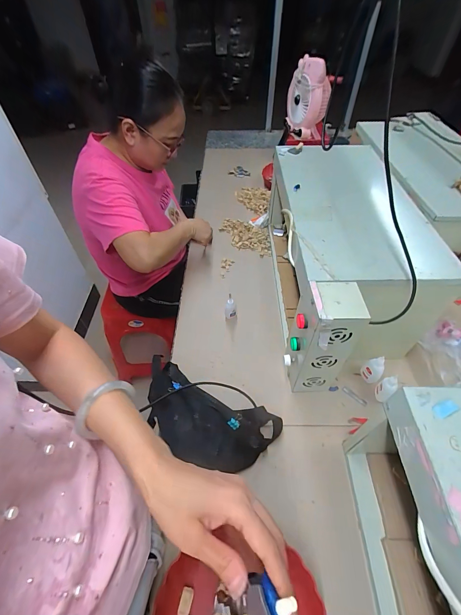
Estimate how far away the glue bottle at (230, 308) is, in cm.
78.2
